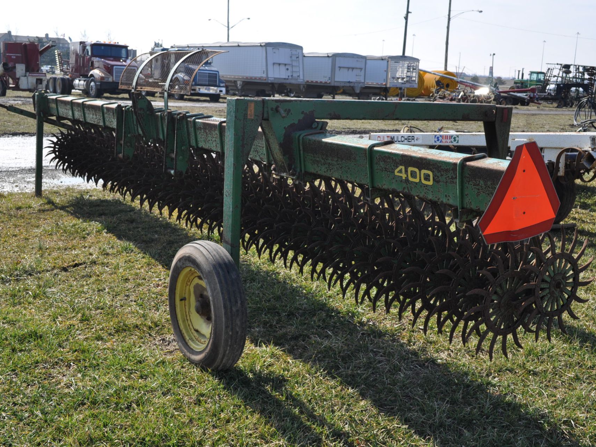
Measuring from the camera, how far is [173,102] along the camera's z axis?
75.7ft

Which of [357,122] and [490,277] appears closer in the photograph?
[490,277]

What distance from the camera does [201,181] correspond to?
4.01 m

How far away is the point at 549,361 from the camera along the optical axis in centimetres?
307

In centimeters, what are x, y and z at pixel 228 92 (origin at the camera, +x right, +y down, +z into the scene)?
(-401, -754, 3161)

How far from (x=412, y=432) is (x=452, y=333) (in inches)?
18.7

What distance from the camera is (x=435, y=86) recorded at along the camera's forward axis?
33907mm

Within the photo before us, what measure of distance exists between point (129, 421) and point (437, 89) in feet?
96.8

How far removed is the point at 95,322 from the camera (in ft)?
11.2

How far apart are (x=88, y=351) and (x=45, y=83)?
24.2 metres

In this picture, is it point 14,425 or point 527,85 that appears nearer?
point 14,425

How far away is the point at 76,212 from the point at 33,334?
115 inches

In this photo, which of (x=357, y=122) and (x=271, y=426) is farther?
(x=357, y=122)

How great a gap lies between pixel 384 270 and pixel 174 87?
2.65 m

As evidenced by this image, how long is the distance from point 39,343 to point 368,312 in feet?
6.60

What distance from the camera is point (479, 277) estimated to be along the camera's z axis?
7.82ft

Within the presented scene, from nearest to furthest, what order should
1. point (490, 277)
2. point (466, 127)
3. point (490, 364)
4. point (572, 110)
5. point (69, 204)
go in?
point (490, 277) → point (490, 364) → point (69, 204) → point (466, 127) → point (572, 110)

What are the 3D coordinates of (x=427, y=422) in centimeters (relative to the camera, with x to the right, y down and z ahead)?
(59, 90, 251)

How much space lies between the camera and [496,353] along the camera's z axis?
10.3 feet

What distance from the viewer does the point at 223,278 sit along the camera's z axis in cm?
263

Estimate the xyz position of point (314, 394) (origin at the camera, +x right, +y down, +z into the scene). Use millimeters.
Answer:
(81, 837, 2696)

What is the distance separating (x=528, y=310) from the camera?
88.1 inches

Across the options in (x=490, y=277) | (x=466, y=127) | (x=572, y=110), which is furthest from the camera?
(x=572, y=110)
